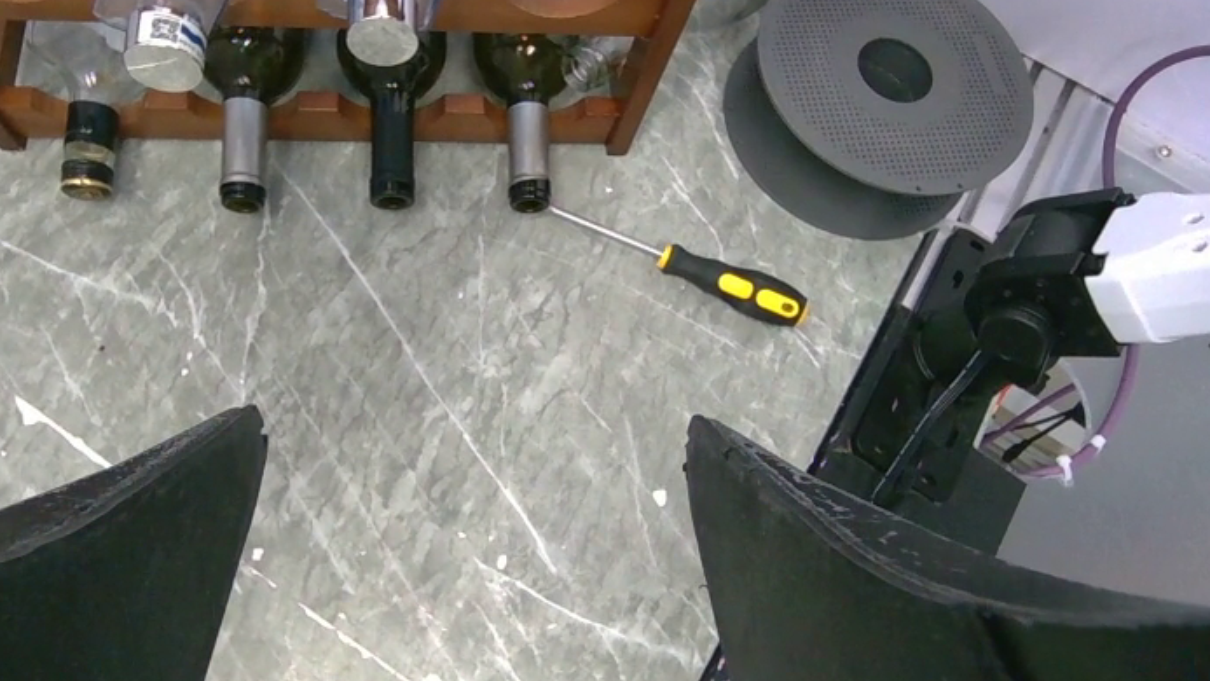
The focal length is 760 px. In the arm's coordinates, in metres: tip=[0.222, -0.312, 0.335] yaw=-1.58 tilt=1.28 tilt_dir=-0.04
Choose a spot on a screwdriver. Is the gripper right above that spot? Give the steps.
Screwdriver: pixel (760, 297)
Where the gripper would land: (437, 576)
Gap right in the picture ≈ 0.203 m
Gap up in the picture ≈ 0.175 m
Picture right, in the arm's axes = (cos(yaw), sin(yaw)) = (cos(-1.58), sin(-1.58)) = (-0.009, -1.000)
Picture up, in the arm's axes = (-sin(yaw), cos(yaw)) = (1.000, -0.009)
Move = gap right × picture right + gap up × picture up = 0.203 × (-0.009, -1.000) + 0.175 × (1.000, -0.009) = (0.173, -0.205) m
New position = tip + move = (0.222, -0.312) + (0.173, -0.205) = (0.395, -0.517) m
Distance to move = √(0.173² + (-0.205)²) = 0.268 m
Lined up (within 0.02 m)? 0.268 ≥ 0.02, so no
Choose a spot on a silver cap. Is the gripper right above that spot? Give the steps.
Silver cap: pixel (379, 0)
Where the gripper would land: (437, 576)
Gap right in the picture ≈ -0.041 m
Gap up in the picture ≈ 0.242 m
Picture right, in the arm's axes = (cos(yaw), sin(yaw)) = (cos(-1.58), sin(-1.58)) = (-0.009, -1.000)
Picture up, in the arm's axes = (-sin(yaw), cos(yaw)) = (1.000, -0.009)
Move = gap right × picture right + gap up × picture up = -0.041 × (-0.009, -1.000) + 0.242 × (1.000, -0.009) = (0.242, 0.039) m
New position = tip + move = (0.222, -0.312) + (0.242, 0.039) = (0.464, -0.273) m
Distance to move = √(0.242² + 0.039²) = 0.245 m
Lined up (within 0.02 m)? 0.245 ≥ 0.02, so no
